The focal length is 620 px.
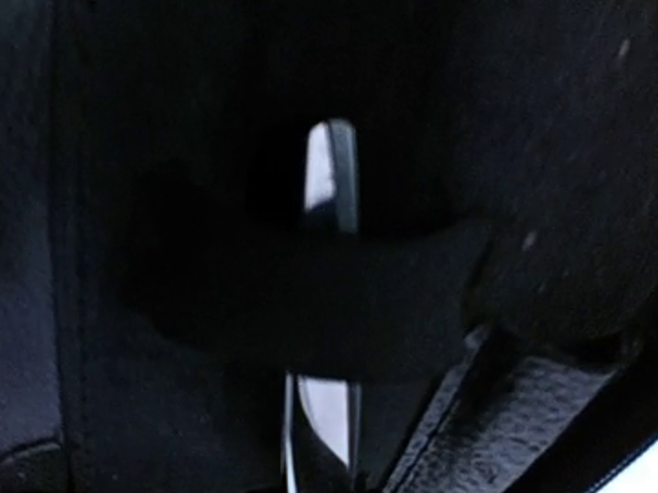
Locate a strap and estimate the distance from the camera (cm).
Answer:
(296, 288), 5.9 cm

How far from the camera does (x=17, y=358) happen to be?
2.73 inches

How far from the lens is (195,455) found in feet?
0.286

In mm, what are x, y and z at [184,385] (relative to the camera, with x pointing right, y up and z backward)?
(-18, -18, -75)

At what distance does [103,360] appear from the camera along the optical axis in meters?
0.072

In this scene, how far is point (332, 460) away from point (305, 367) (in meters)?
0.021

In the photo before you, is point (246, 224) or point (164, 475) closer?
point (246, 224)

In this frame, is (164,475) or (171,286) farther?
(164,475)

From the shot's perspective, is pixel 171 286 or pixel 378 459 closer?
pixel 171 286

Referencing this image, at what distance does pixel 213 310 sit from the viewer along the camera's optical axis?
6.0 centimetres

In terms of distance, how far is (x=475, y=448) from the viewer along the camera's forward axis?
0.291 ft

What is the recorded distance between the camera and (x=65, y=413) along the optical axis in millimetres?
81

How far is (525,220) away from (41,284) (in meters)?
0.053

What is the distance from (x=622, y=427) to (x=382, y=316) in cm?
5.0

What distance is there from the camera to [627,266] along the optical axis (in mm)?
69

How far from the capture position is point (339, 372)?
63 mm

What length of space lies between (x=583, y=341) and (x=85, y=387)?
0.212ft

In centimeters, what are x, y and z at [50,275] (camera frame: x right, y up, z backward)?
(-3.0, -0.4, -6.2)
